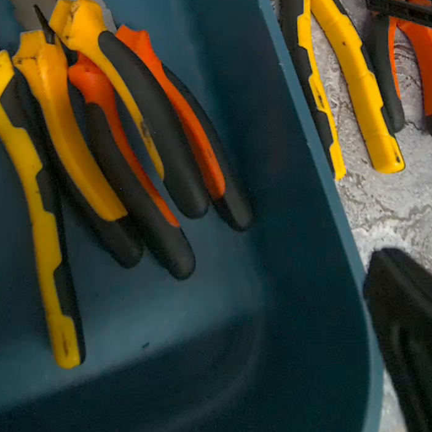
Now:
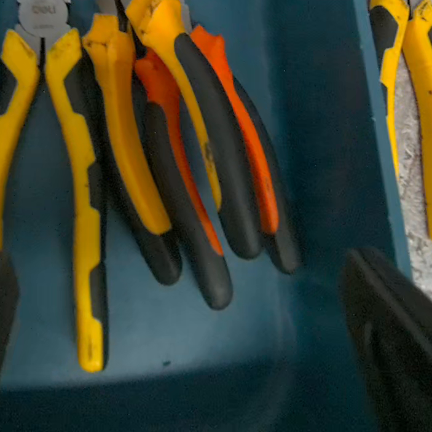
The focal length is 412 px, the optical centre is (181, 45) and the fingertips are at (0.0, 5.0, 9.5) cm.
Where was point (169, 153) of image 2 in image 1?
[113, 145]
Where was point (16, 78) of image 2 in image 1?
out of view
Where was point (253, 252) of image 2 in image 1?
[200, 209]
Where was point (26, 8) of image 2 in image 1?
out of view
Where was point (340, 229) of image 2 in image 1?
[278, 173]
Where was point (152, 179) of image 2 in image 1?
[101, 172]
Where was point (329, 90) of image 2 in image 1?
[249, 59]
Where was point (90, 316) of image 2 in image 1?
[60, 315]
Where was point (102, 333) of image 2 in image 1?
[75, 328]
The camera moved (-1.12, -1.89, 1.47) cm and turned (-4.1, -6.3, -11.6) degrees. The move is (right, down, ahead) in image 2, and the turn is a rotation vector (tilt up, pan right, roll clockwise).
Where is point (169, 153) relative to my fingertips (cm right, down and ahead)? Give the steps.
Same point in image 1: (113, 145)
Lens distortion: small
With the camera's turn undone = (113, 145) rotated by (4.1, 6.3, 11.6) degrees = (144, 103)
Shift in y = 103 - 153 = -50 px
Pixels from centre = 103 - 45 = 58 px
Depth = (focal length × move down - pixels from centre × move ahead) / shift = (412 × (-1.89) - 58 × 1.47) / (-50) = (-778.68 - 85.26) / (-50) = -863.94 / (-50) = 17.3 cm
Right of the camera ≈ -0.5 cm
Down from the camera ≈ 4.3 cm
Offset = (right, down, depth) - fingertips = (-0.5, 4.3, 17.3) - (0.0, 5.0, 9.5) = (-0.5, -0.7, 7.8) cm
Would closing now pinch that exact spot? no
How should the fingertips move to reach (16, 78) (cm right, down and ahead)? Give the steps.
Same point in image 1: out of view, so can't triangulate
Estimated depth ≈ 16.9 cm
Right of the camera = (x - centre x) × depth / focal length = (16 - 181) × 16.9 / 412 = -6.8 cm
Down from the camera = (y - centre y) × depth / focal length = (78 - 45) × 16.9 / 412 = 1.4 cm
Offset = (right, down, depth) - fingertips = (-6.8, 1.4, 16.9) - (0.0, 5.0, 9.5) = (-6.8, -3.6, 7.4) cm
Would closing now pinch that exact spot? no
